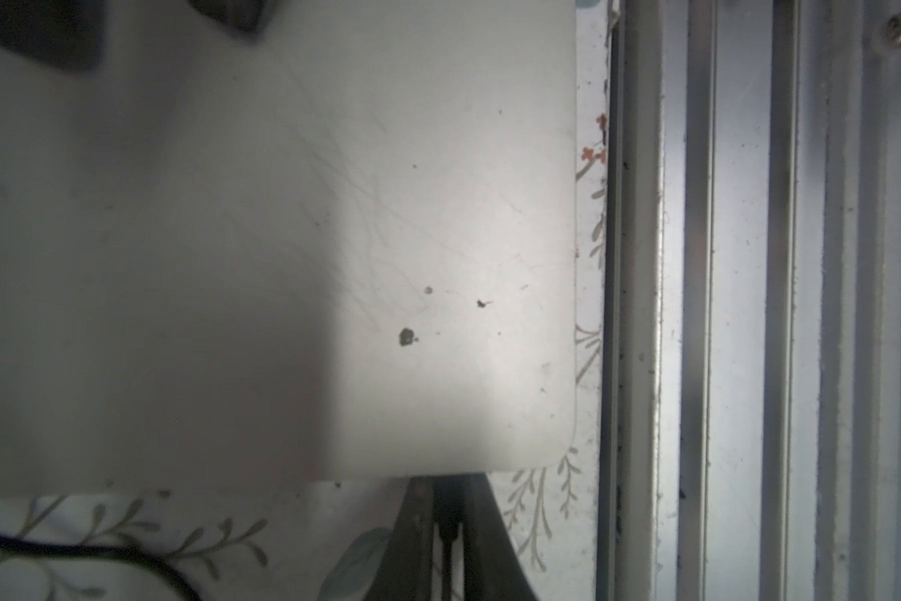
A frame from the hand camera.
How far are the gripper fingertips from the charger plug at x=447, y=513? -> That's about 0.9 centimeters.
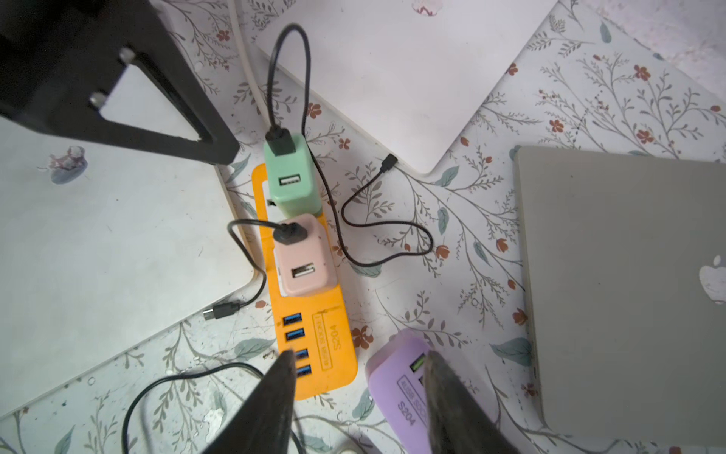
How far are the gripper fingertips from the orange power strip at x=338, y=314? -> That's about 8.2 centimeters.
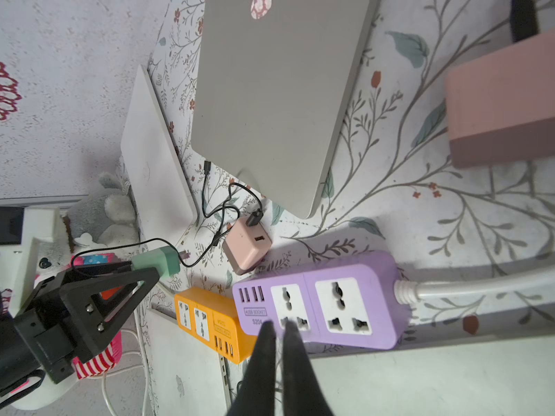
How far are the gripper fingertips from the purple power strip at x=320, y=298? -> That's about 8.0 centimeters.
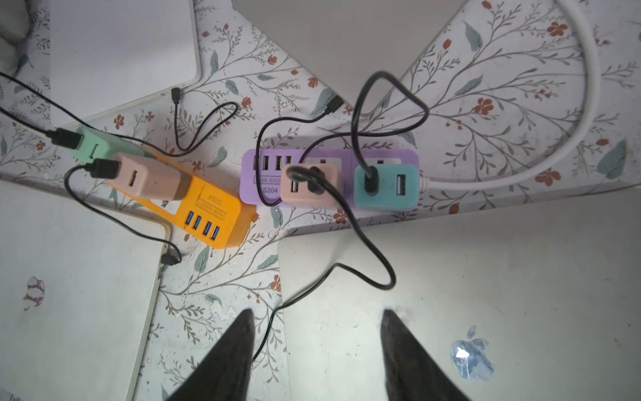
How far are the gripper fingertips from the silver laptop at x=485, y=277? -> That's about 16.3 centimeters.
